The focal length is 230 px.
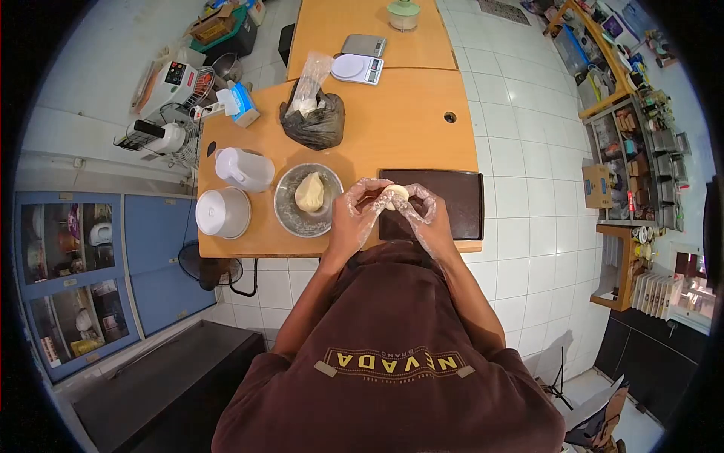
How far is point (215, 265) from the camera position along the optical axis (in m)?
1.36

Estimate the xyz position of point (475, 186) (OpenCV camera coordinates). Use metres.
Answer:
(0.385, -0.172, 0.750)

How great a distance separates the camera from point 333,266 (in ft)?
1.18

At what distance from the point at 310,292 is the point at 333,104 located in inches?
23.77

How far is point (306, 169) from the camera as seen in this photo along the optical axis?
73.5 cm

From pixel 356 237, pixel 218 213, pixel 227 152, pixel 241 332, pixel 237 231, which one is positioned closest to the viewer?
pixel 356 237

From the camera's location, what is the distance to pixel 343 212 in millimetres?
349

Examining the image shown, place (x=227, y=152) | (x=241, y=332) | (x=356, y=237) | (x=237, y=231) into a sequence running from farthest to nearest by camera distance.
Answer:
1. (x=241, y=332)
2. (x=237, y=231)
3. (x=227, y=152)
4. (x=356, y=237)

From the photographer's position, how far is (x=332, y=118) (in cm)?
68.9

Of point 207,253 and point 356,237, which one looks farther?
point 207,253

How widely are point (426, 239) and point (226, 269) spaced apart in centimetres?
158.8

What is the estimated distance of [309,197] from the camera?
747 millimetres

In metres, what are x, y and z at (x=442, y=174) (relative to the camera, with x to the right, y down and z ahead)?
(0.266, -0.213, 0.769)

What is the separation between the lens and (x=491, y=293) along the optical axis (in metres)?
1.45

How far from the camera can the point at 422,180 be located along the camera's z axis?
2.591 ft

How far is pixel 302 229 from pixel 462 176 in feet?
1.93

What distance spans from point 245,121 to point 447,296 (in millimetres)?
927

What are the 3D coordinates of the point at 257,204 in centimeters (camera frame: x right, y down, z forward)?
(-41.9, -11.6, 81.9)

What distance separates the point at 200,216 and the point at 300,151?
0.46 metres

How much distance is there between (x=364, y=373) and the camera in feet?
0.69

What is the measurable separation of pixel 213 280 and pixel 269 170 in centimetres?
107.6

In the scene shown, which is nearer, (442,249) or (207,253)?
(442,249)
